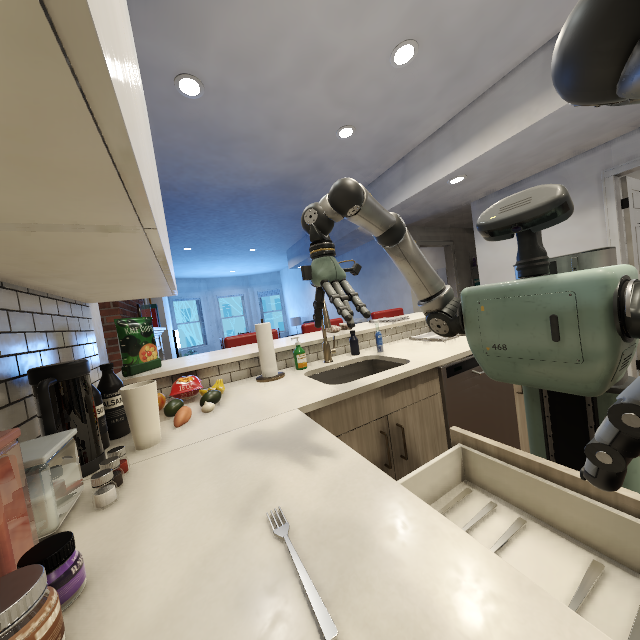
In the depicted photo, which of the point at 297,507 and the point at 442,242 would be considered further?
the point at 442,242

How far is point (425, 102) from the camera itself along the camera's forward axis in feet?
6.74

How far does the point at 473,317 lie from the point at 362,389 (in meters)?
0.46

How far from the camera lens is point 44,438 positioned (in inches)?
19.80

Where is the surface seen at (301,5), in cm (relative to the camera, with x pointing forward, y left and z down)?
(128.5, 9.5, -161.3)

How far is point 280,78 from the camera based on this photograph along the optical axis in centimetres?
166.4

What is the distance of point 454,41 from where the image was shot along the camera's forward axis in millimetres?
1585

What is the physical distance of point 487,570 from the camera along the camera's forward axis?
278mm

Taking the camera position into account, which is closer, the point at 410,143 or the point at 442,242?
the point at 410,143

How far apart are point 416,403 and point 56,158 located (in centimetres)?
123.9

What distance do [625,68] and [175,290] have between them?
4.009 ft

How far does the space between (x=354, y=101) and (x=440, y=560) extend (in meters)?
2.57

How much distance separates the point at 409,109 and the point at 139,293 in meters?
2.48

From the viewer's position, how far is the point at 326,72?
5.475ft

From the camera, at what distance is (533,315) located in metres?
0.58

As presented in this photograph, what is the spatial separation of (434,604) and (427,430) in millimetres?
1000

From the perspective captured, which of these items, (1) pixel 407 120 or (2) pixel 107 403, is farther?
(1) pixel 407 120

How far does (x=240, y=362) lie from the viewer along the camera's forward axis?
1.36 m

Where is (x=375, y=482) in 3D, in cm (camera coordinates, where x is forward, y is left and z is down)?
(43.9, -9.7, 28.5)

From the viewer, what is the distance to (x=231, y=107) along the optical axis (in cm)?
183.3

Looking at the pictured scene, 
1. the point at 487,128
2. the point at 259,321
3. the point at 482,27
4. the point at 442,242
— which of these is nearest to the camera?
the point at 482,27

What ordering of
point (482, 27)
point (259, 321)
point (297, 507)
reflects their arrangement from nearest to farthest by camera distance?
1. point (297, 507)
2. point (482, 27)
3. point (259, 321)

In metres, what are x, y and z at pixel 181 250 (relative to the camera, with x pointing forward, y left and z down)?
(4.971, 2.748, -1.379)
